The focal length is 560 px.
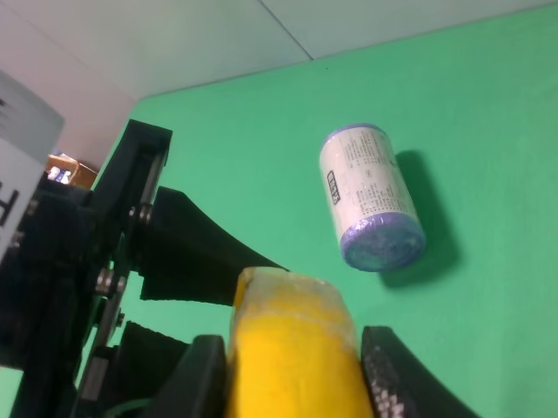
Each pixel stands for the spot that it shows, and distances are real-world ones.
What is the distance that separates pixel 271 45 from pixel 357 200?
0.944 feet

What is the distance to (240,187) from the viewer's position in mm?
588

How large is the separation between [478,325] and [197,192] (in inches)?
13.92

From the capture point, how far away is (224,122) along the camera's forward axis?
66.5 cm

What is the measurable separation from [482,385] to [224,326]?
232 millimetres

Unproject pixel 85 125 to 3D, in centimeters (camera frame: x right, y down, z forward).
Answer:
(-34.2, -14.9, 100.1)

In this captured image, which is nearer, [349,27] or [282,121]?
[349,27]

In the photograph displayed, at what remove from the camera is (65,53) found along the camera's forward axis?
783 mm

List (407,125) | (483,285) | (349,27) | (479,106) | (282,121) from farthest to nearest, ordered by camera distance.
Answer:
1. (282,121)
2. (349,27)
3. (407,125)
4. (479,106)
5. (483,285)

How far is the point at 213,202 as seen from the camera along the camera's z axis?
0.602m

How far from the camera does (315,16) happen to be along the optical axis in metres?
0.556

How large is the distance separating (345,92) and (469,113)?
140 mm

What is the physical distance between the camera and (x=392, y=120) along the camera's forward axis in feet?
1.663

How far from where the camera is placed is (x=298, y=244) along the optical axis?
500 millimetres

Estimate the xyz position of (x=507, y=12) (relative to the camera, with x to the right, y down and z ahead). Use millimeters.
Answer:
(193, -167, 484)

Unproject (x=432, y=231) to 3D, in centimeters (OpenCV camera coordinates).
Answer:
(11.6, 1.7, 42.6)

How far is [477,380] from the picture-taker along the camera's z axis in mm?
354

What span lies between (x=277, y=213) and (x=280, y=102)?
0.483 feet

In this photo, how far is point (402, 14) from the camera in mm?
521

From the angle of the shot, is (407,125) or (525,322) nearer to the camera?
(525,322)

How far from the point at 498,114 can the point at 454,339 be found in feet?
0.596

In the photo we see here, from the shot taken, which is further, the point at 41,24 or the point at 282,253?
the point at 41,24

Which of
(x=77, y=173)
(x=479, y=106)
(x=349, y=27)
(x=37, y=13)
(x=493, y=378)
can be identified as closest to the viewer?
(x=493, y=378)
